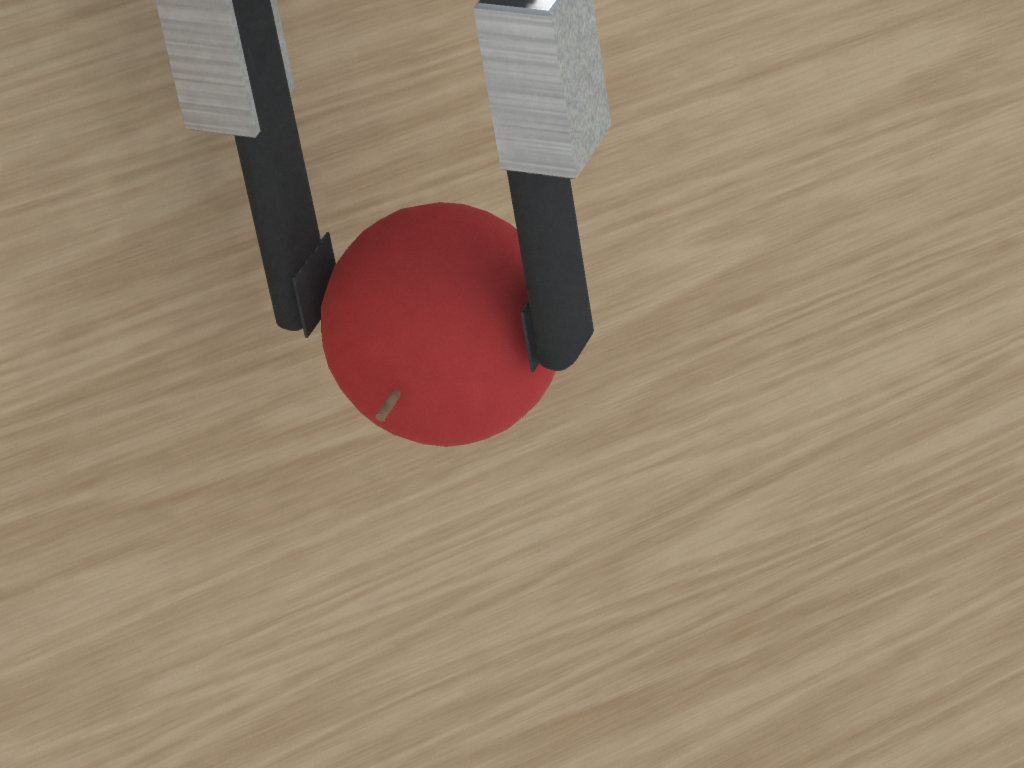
Please give distance of the spot at pixel (x=585, y=359) from the spot at pixel (x=598, y=759). Measure in millimeters. Just the number. 149
Tell me if the spot at pixel (x=438, y=410) is beyond 490 millimetres from the camera. True or false? true
farther from camera: the spot at pixel (x=585, y=359) or the spot at pixel (x=194, y=122)? spot at pixel (x=585, y=359)
What is the distance between the camera and the spot at pixel (x=598, y=759) (millimeters)? Just the number. 1134
How much distance separates the camera from the spot at pixel (x=250, y=61) (millimeters)? Just the number. 876
Camera-to-spot at pixel (x=542, y=61) range (millimeters)? Just the number. 834
